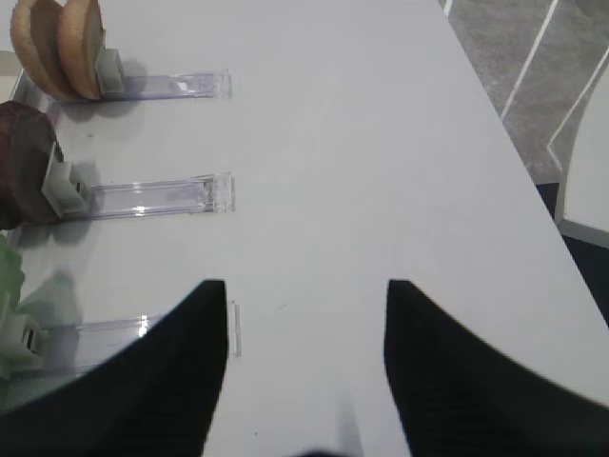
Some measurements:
To grasp the lettuce at 9,270, the jaws have to slide left.
The approach-axis offset between the TCP and the lettuce at 9,270 is 6.6 inches.
